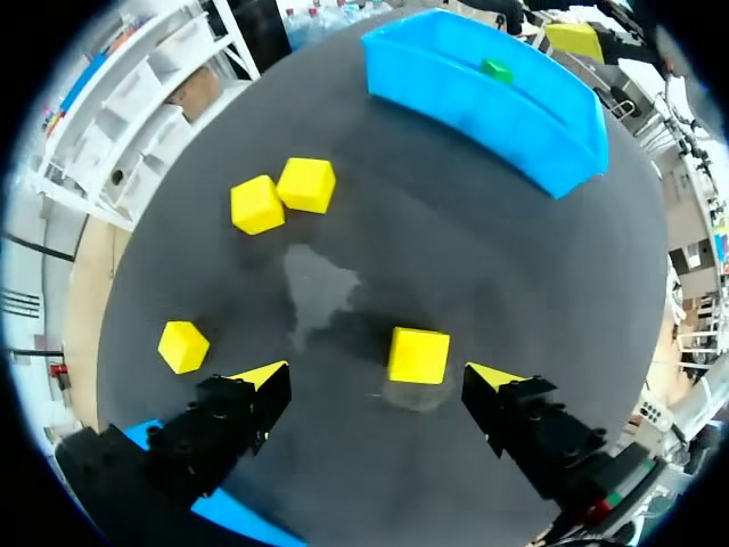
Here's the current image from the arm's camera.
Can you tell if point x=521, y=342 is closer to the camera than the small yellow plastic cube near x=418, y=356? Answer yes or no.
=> No
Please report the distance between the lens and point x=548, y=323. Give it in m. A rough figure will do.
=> 0.16 m
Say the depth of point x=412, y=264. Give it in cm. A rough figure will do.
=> 17 cm
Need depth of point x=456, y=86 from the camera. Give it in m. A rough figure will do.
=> 0.14 m
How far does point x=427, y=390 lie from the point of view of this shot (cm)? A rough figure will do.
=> 16 cm
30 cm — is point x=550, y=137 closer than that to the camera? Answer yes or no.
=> Yes
